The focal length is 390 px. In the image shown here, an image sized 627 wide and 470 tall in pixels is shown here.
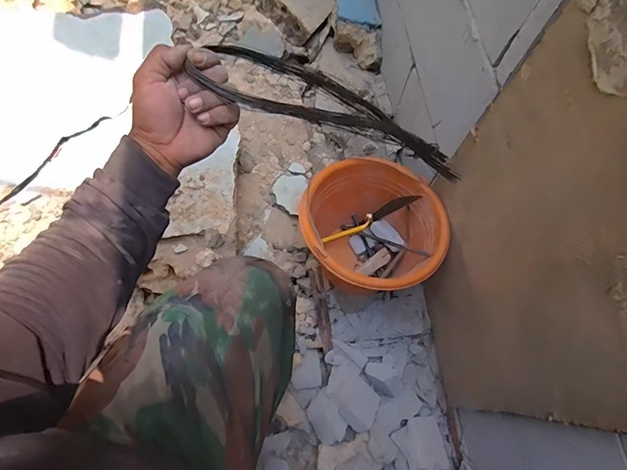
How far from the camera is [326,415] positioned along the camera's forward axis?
0.730 metres

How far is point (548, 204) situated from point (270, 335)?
1.154 feet

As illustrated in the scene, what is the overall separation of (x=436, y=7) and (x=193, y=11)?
0.618m

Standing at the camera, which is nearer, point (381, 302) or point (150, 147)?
point (150, 147)

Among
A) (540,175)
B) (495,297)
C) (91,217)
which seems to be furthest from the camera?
(495,297)

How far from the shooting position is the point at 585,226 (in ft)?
1.236

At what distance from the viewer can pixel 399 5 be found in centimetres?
84.6

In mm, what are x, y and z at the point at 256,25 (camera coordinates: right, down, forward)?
(-132, -488, 906)

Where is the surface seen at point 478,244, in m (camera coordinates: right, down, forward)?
(0.255, 0.015, 0.603)

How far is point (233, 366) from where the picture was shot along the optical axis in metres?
0.443

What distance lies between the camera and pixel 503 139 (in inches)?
19.36

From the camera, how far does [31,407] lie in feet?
0.850

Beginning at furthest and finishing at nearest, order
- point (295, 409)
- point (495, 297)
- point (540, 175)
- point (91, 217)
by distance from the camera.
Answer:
point (295, 409), point (495, 297), point (540, 175), point (91, 217)

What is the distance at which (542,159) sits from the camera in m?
0.431

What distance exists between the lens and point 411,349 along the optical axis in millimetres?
821

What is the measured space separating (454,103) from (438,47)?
0.392 ft

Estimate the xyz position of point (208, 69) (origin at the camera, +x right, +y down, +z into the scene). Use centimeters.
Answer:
(-11.4, -17.9, 42.1)

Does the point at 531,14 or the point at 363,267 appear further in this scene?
the point at 363,267

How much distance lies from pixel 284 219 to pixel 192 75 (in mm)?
452

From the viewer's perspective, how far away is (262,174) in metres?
0.857

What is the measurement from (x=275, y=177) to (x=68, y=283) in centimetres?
53.9

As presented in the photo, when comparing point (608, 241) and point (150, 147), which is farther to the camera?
point (150, 147)

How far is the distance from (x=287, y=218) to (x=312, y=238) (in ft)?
0.689
